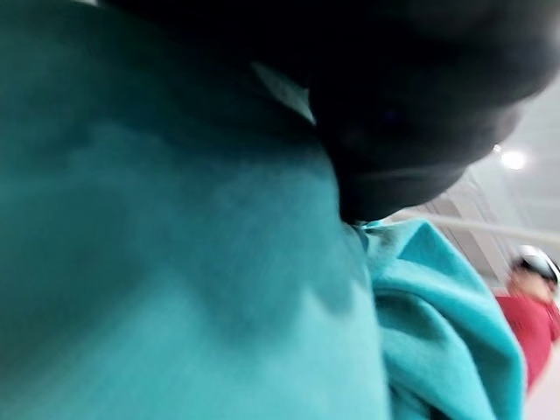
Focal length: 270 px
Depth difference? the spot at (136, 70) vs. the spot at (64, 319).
Around 2.7 cm
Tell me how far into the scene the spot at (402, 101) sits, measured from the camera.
Around 6.9 cm
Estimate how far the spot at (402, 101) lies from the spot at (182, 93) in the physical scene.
Around 6.1 cm
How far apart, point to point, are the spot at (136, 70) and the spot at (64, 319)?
Around 6.6 cm
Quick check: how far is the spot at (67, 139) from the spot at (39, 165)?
Around 0.9 cm
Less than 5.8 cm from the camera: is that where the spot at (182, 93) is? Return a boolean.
False
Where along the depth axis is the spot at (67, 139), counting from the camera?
Around 6.5 cm
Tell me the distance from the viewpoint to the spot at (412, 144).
Around 7.9 cm
